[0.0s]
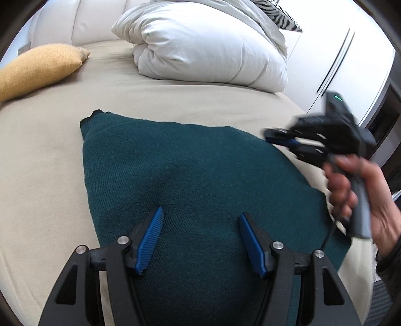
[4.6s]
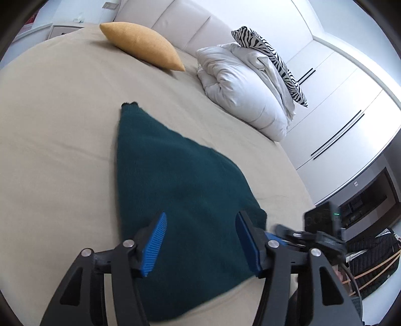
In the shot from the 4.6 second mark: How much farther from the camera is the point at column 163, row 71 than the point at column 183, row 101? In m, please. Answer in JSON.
{"value_m": 0.077}
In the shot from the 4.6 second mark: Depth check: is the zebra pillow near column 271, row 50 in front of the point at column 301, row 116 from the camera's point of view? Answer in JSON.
{"value": true}
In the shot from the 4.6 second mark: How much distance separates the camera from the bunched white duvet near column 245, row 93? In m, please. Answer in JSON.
{"value_m": 0.565}
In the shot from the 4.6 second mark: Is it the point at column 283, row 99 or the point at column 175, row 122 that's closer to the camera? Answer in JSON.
{"value": "point at column 175, row 122"}
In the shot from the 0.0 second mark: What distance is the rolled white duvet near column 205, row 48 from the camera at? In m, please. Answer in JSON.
{"value_m": 0.251}
